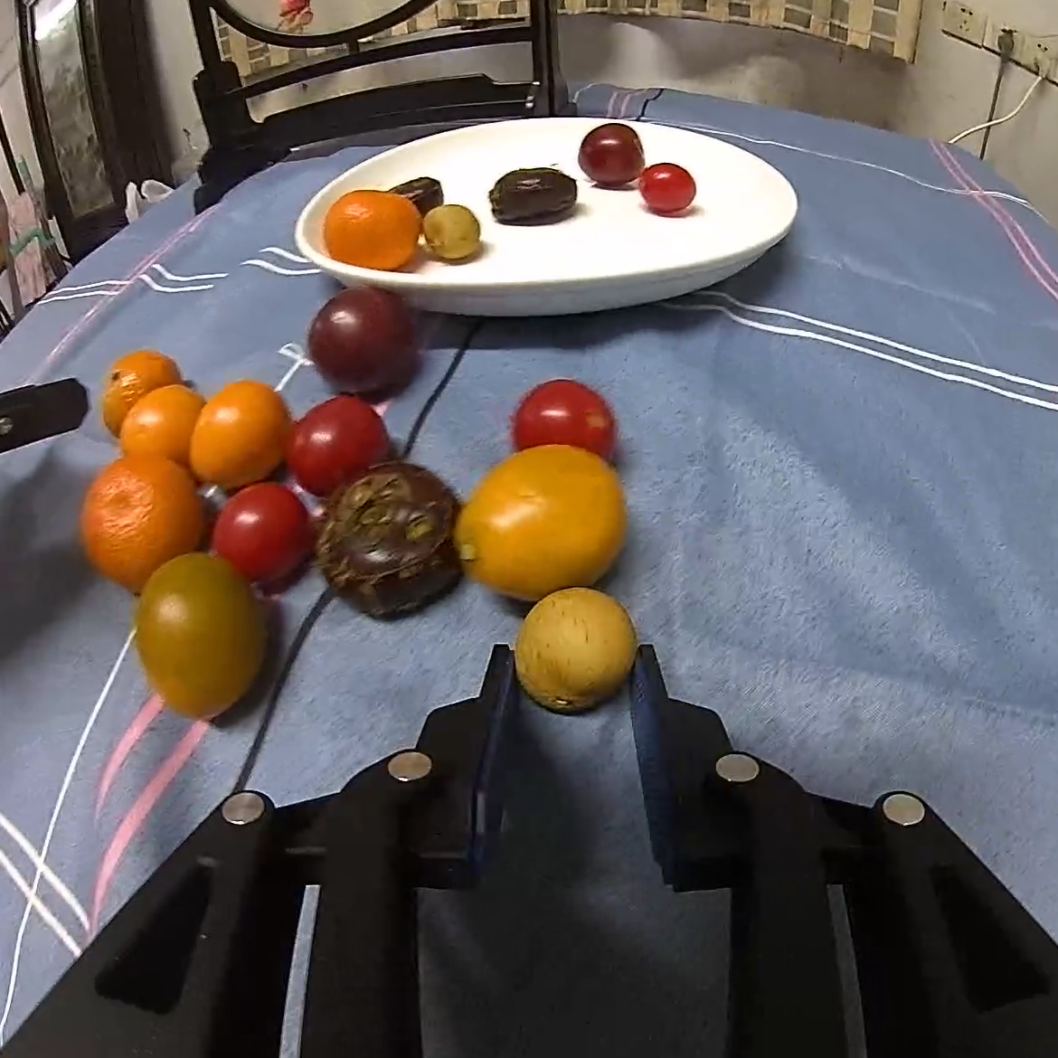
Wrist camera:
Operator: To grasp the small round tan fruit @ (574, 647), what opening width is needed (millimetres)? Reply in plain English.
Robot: Width-wise, the small round tan fruit @ (574, 647) comes in at 24 mm.
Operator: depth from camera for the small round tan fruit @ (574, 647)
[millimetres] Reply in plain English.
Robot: The distance between the camera and the small round tan fruit @ (574, 647) comes out to 106 mm.
